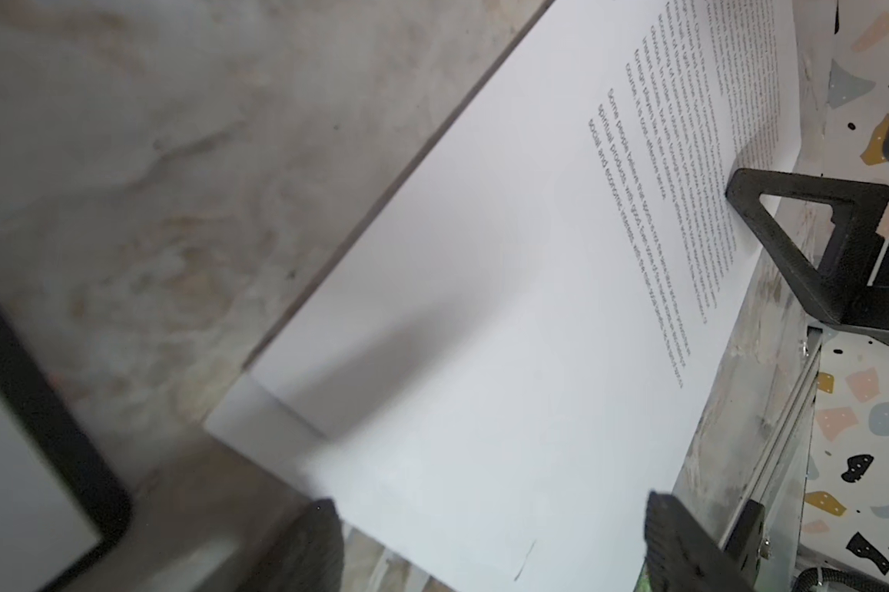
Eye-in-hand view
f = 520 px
* **tip-to-text sheet at x=486, y=349 offset:** left 0 millimetres, up 7 millimetres, forward 41 millimetres
